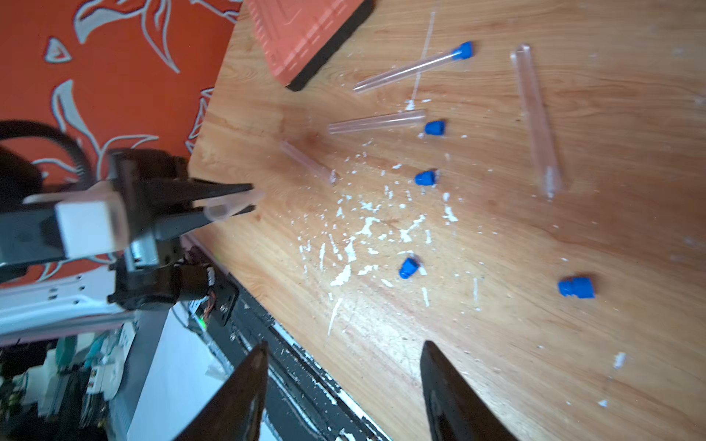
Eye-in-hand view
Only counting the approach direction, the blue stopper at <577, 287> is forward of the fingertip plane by 9 centimeters.
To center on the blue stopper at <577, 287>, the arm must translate right.
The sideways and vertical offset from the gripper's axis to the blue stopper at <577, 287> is 19 centimeters to the right and 5 centimeters down.
